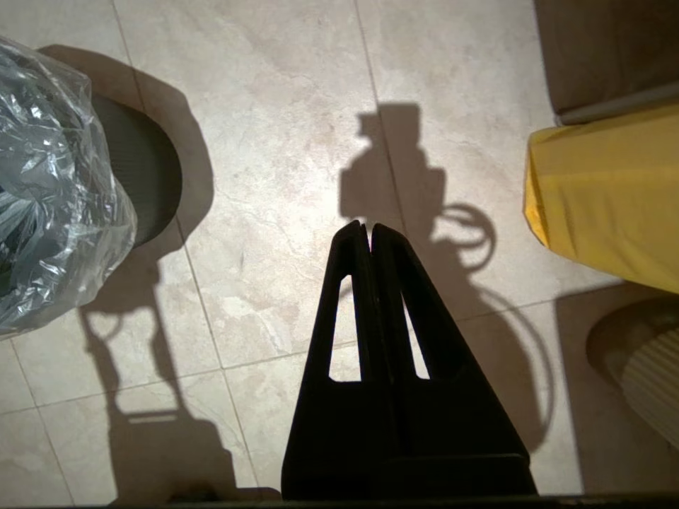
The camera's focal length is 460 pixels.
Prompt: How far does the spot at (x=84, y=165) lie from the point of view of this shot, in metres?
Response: 0.348 metres or so.

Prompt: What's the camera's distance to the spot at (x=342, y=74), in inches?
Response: The spot at (x=342, y=74) sits about 22.9 inches away.

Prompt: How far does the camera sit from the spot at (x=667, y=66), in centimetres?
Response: I'd say 55.3 centimetres.

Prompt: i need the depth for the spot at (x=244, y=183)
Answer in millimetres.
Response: The spot at (x=244, y=183) sits about 616 millimetres away.

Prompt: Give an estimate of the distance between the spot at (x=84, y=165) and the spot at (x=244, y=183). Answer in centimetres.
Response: That's roughly 27.8 centimetres.

